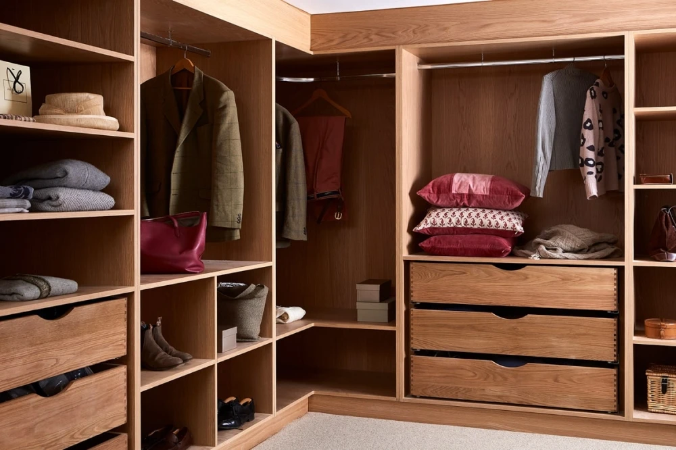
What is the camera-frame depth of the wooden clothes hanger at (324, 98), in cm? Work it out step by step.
Edges: (293, 111), (351, 115)
True span across the view ≈ 31.0 cm
Span in pixels = √((351 - 293)² + (115 - 111)²) = 58 px
Focal length ≈ 730 px
Depth = focal length × true span / span in pixels = 730 × 31.0 / 58 = 390.2 cm
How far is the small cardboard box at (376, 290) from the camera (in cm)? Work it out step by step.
Edges: (356, 290), (392, 290)
True span across the view ≈ 18.0 cm
Span in pixels = 392 - 356 = 36 px
Depth = focal length × true span / span in pixels = 730 × 18.0 / 36 = 365.0 cm
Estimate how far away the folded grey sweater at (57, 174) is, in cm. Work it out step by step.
Edges: (5, 179), (110, 183)
True span across the view ≈ 30.7 cm
Span in pixels = √((110 - 5)² + (183 - 179)²) = 105 px
Depth = focal length × true span / span in pixels = 730 × 30.7 / 105 = 213.4 cm
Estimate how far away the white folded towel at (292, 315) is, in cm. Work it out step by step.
Edges: (275, 312), (305, 313)
True span across the view ≈ 14.9 cm
Span in pixels = √((305 - 275)² + (313 - 312)²) = 30 px
Depth = focal length × true span / span in pixels = 730 × 14.9 / 30 = 362.6 cm
